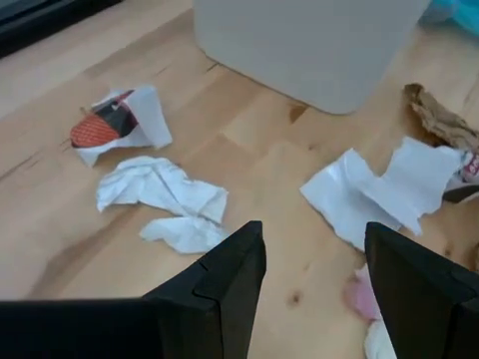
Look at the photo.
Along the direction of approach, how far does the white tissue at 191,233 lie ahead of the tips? That'd be 10.5 centimetres.
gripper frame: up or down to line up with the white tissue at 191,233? Shift down.
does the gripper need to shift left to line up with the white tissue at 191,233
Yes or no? yes
